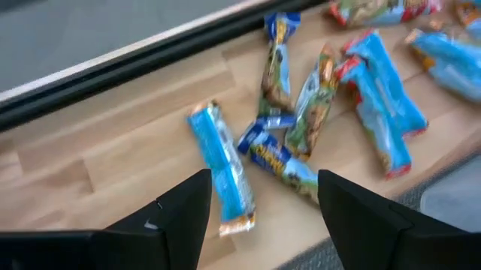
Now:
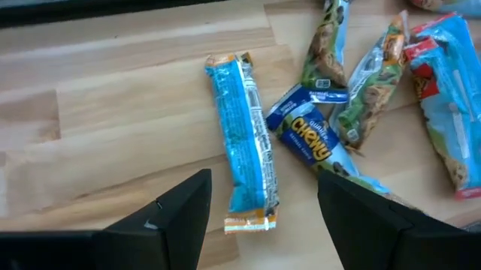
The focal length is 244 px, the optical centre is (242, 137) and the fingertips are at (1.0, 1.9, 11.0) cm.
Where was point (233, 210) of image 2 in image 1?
[223, 221]
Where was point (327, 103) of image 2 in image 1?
[280, 127]
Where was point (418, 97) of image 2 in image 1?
[354, 102]
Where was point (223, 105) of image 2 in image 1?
[203, 146]
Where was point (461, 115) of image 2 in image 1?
[380, 115]
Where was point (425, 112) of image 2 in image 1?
[359, 115]
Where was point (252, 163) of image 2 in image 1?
[230, 185]
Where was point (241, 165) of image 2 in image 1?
[223, 188]
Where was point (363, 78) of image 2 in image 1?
[306, 99]
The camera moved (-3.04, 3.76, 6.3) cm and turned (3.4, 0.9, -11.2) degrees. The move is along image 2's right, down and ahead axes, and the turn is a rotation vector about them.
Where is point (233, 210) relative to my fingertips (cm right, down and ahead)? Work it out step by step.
Match in image 1: (223, 221)
Lens distortion: small
Without the rotation = (223, 221) rotated by (-3.4, -0.9, 11.2) degrees = (201, 232)
Shift in x = 201 - 233 = -32 px
Pixels from centre = 201 - 242 = -41 px
Depth = (focal length * move right - pixels from centre * move ahead) / shift = (244 * (-3.04) - (-41) * 6.3) / (-32) = (-741.76 - (-258.3)) / (-32) = -483.46 / (-32) = 15.1 cm
Right of the camera = (x - centre x) * depth / focal length = (233 - 242) * 15.1 / 244 = -0.6 cm
Down from the camera = (y - centre y) * depth / focal length = (210 - 137) * 15.1 / 244 = 4.5 cm
From the fingertips = (right, down, depth) - fingertips = (-0.6, 4.5, 15.1) - (1.0, 1.9, 11.0) = (-1.6, 2.6, 4.1) cm
Between the fingers? no
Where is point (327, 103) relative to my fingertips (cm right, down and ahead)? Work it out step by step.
Match in image 1: (280, 127)
Lens distortion: small
Without the rotation = (280, 127) rotated by (-3.4, -0.9, 11.2) degrees = (276, 149)
Shift in x = 276 - 327 = -51 px
Pixels from centre = 276 - 242 = 34 px
Depth = (focal length * move right - pixels from centre * move ahead) / shift = (244 * (-3.04) - 34 * 6.3) / (-51) = (-741.76 - 214.2) / (-51) = -955.96 / (-51) = 18.7 cm
Right of the camera = (x - centre x) * depth / focal length = (327 - 242) * 18.7 / 244 = 6.5 cm
Down from the camera = (y - centre y) * depth / focal length = (103 - 137) * 18.7 / 244 = -2.6 cm
From the fingertips = (right, down, depth) - fingertips = (6.5, -2.6, 18.7) - (1.0, 1.9, 11.0) = (5.5, -4.5, 7.7) cm
Between the fingers? no
